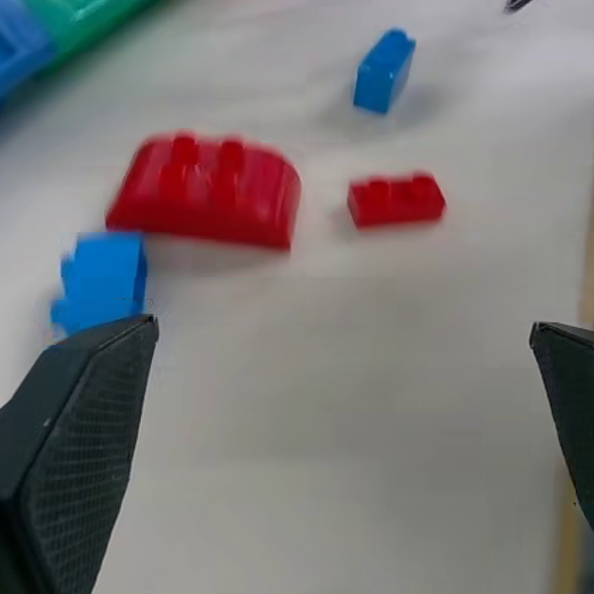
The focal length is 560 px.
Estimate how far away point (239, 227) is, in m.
0.181
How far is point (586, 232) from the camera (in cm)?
19.6
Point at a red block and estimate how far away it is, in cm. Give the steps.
Location: (231, 190)
Edge pixels: (125, 178), (298, 199)
Span in pixels = √((298 − 125)² + (199 − 178)²) = 174 px
Physical span ≈ 5.9 cm
Distance from the camera = focal length × physical span / span in pixels = 560 × 5.9 / 174 = 19.0 cm
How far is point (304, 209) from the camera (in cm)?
20.0
